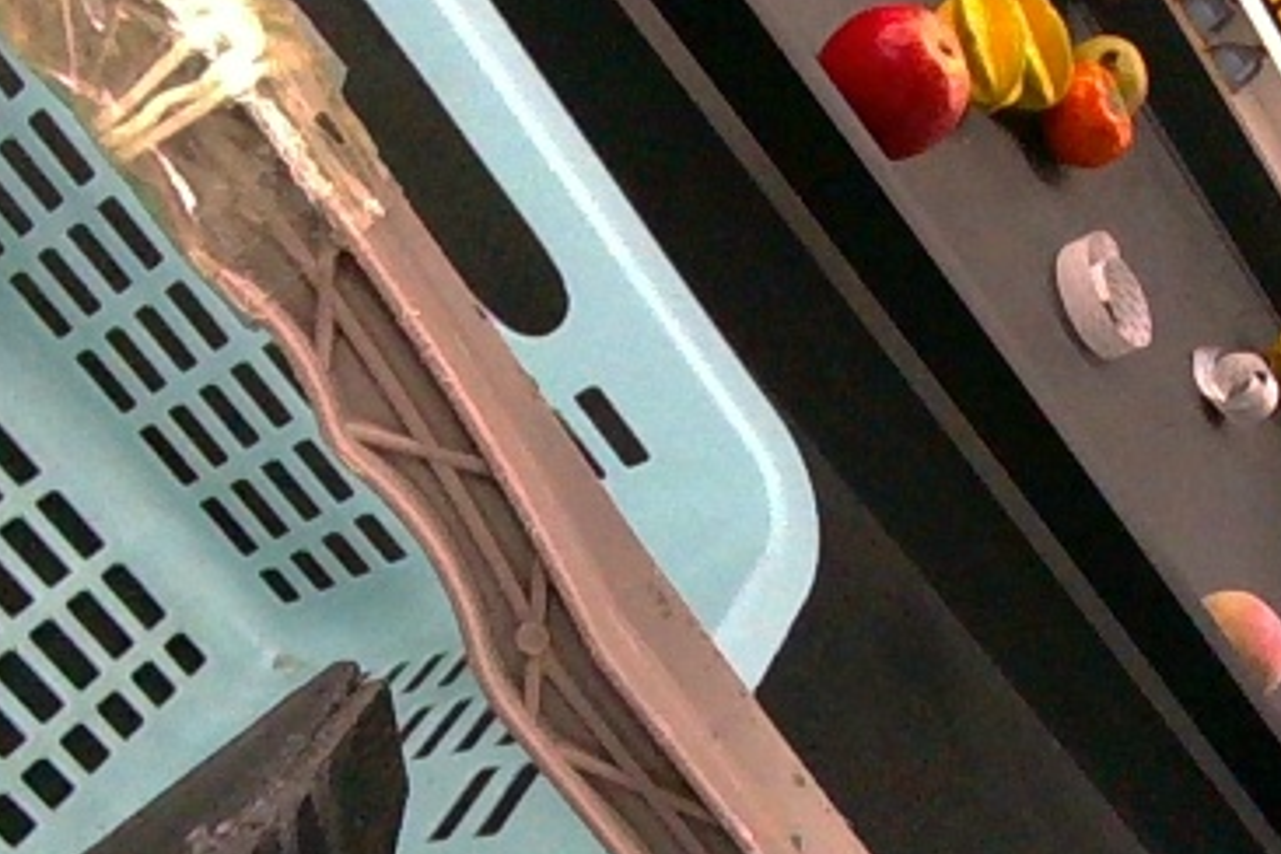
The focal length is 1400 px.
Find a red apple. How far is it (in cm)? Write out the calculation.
Position in the image: (897, 71)
Opposite edges: (861, 11), (947, 135)
Span in the image = √((947 − 861)² + (135 − 11)²) = 151 px
Actual span ≈ 9.7 cm
Distance from the camera = focal length × actual span ÷ span in the image = 1400 × 9.7 ÷ 151 = 89.9 cm
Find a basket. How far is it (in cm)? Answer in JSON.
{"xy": [33, 530], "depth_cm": 39.4}
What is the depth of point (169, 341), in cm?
39.0
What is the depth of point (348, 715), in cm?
9.0
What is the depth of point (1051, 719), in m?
0.811
